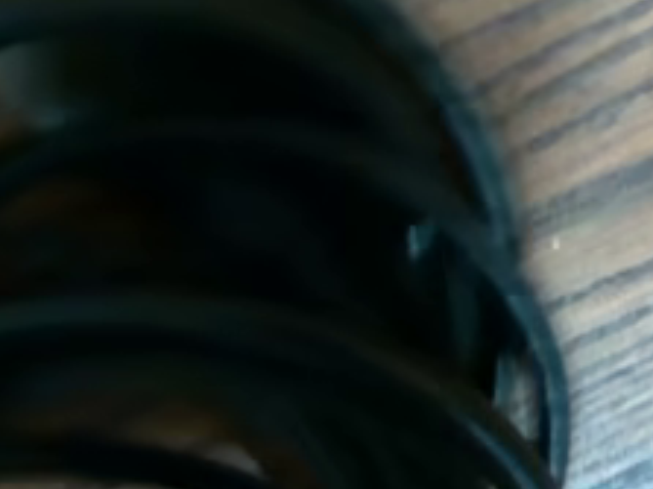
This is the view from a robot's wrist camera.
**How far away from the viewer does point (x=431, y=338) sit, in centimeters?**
10.1 cm, roughly.

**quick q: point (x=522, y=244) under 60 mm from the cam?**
Nope

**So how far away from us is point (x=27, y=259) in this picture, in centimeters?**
I'd estimate 10.3 cm.

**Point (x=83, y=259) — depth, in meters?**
Around 0.103 m.

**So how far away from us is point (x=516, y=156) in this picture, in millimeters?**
About 101 mm.

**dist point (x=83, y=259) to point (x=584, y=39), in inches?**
I'd say 2.3 in.

